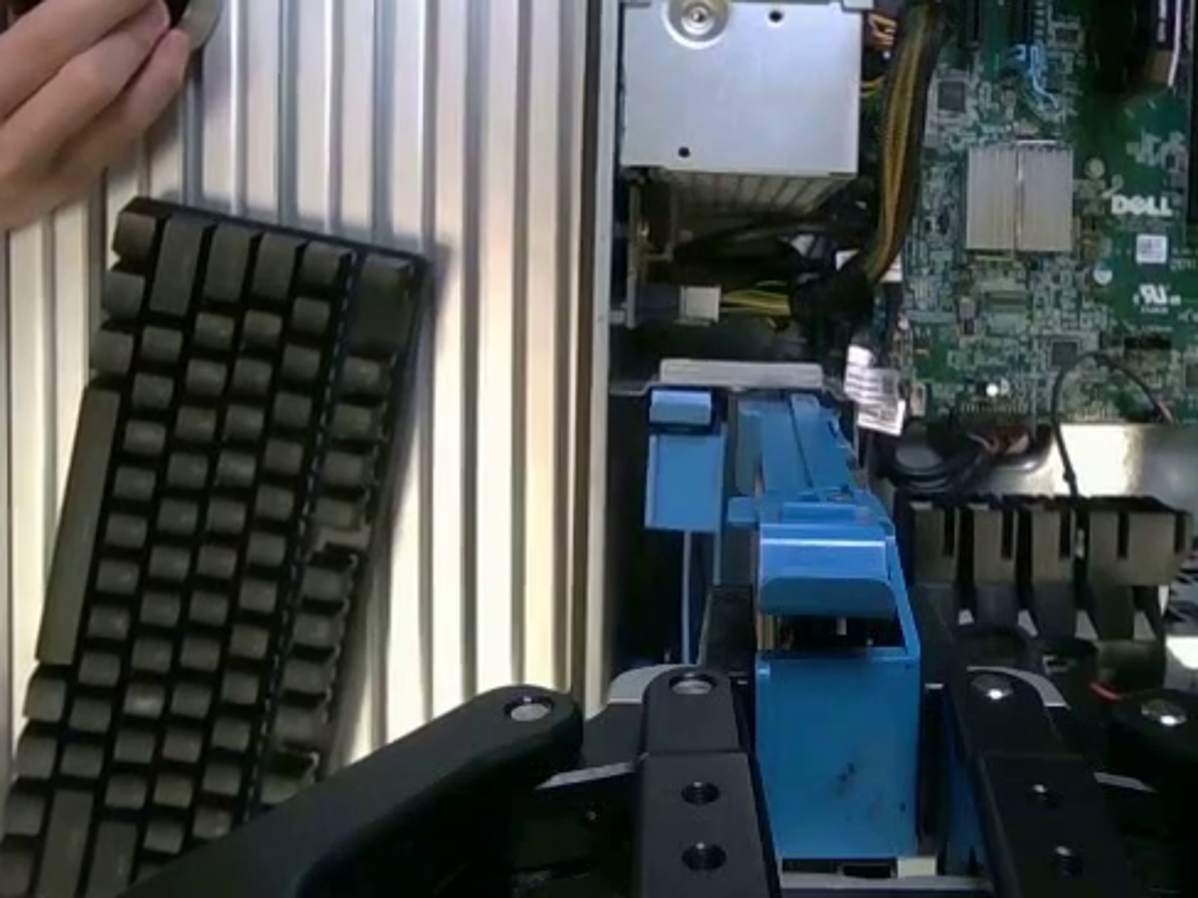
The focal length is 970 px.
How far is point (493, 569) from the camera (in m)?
0.429
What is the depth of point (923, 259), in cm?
40.8
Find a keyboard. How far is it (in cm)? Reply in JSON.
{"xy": [207, 532], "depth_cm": 39.5}
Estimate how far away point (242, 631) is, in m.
0.391
